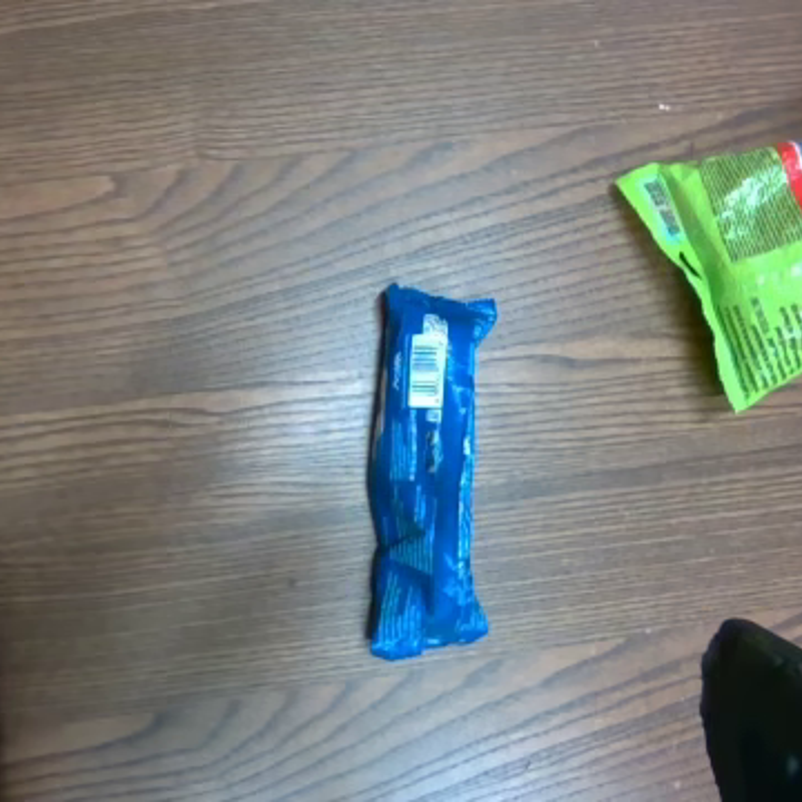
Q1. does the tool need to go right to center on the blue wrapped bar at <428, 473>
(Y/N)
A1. Y.

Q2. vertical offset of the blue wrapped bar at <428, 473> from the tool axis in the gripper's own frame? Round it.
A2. Down: 0.12 m.

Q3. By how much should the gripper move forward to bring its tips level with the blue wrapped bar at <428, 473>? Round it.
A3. 0.24 m.

